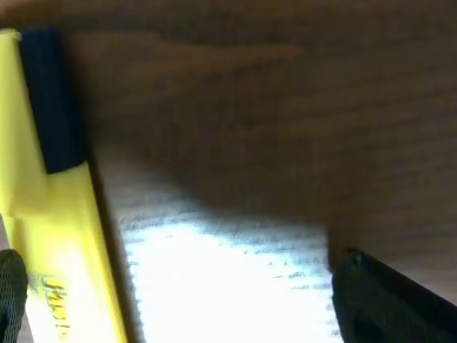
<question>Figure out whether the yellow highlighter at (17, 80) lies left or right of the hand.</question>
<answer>left</answer>
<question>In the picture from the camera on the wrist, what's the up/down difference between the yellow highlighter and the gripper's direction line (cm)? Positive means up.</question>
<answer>4.7</answer>
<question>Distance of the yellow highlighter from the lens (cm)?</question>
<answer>8.6</answer>
